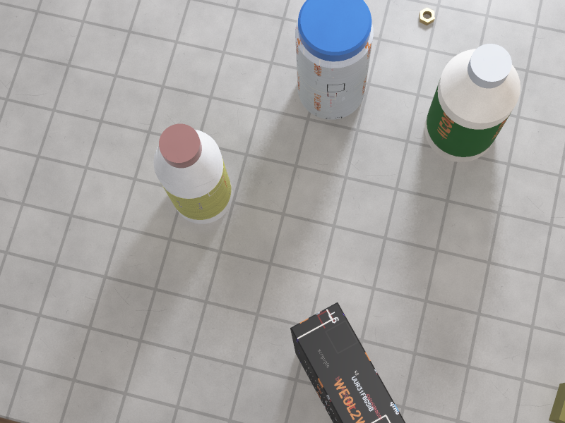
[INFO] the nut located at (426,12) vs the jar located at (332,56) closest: jar
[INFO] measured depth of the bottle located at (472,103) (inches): 26.5
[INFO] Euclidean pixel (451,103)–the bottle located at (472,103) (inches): 0.7
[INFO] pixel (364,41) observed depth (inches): 26.1
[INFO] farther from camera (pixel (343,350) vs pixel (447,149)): pixel (447,149)
